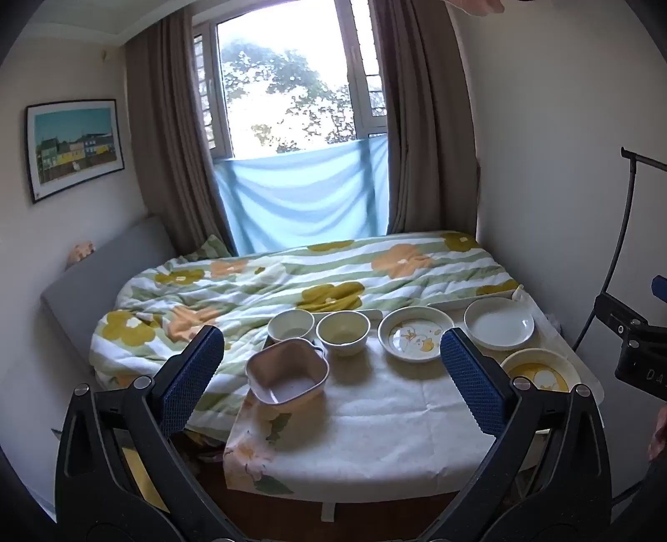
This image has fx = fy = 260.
Input: what's the real distance the point at [359, 414] to the point at [181, 247]
Output: The Euclidean distance from the point at [359, 414] to the point at [181, 247] measures 71.0 inches.
Input: Give me the range from the camera to the point at [512, 70].
Output: Measured from the camera, the point at [512, 70] is 27.7 inches away.
Input: Estimate how far from the lens the point at [181, 247] is.
Output: The point at [181, 247] sits 67.1 inches from the camera.
